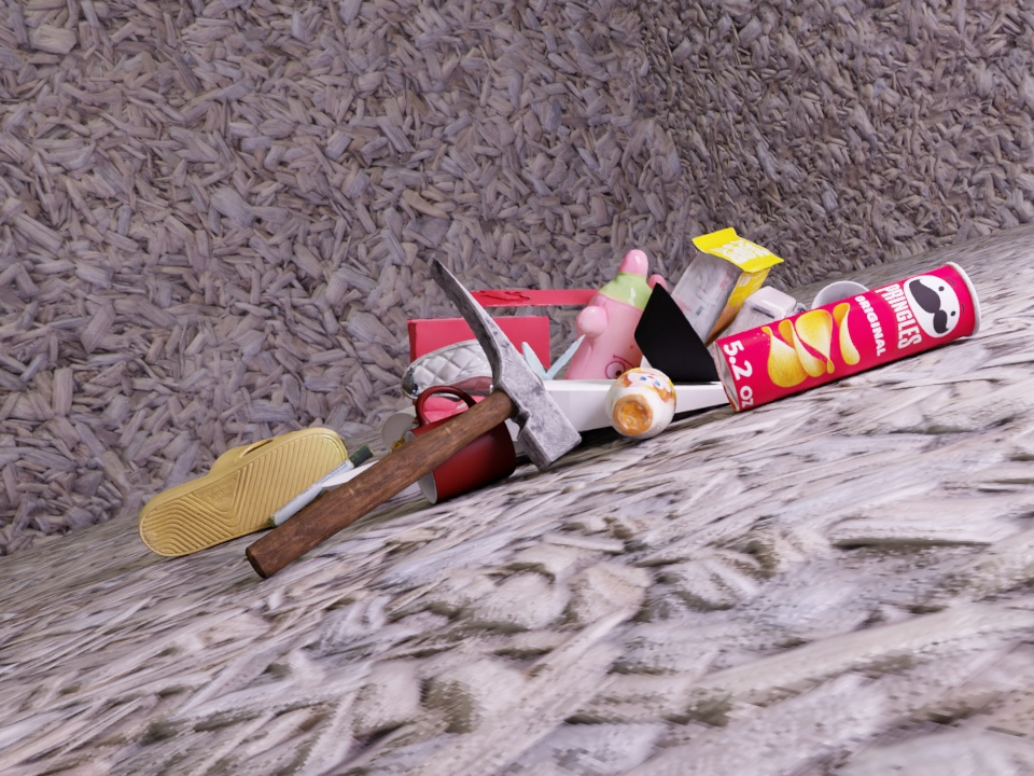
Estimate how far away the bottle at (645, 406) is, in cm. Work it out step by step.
Edges: (640, 366), (640, 438)
Real size across the view ~ 6.5 cm
Size in pixels = 438 - 366 = 72 px
Focal length ~ 990 px
Distance from the camera = focal length * real size / size in pixels = 990 * 6.5 / 72 = 89.4 cm
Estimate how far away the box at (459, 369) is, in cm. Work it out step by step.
Edges: (383, 424), (549, 340)
Real size across the view ~ 29.6 cm
Size in pixels = sqrt((549 - 383)**2 + (424 - 340)**2) = 186 px
Distance from the camera = focal length * real size / size in pixels = 990 * 29.6 / 186 = 157.5 cm
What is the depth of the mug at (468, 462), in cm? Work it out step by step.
Edges: (434, 386), (469, 492)
Real size across the view ~ 10.5 cm
Size in pixels = sqrt((469 - 434)**2 + (492 - 386)**2) = 112 px
Distance from the camera = focal length * real size / size in pixels = 990 * 10.5 / 112 = 92.8 cm
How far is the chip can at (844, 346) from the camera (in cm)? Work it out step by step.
Edges: (720, 378), (976, 294)
Real size across the view ~ 24.0 cm
Size in pixels = sqrt((976 - 720)**2 + (378 - 294)**2) = 269 px
Distance from the camera = focal length * real size / size in pixels = 990 * 24.0 / 269 = 88.3 cm
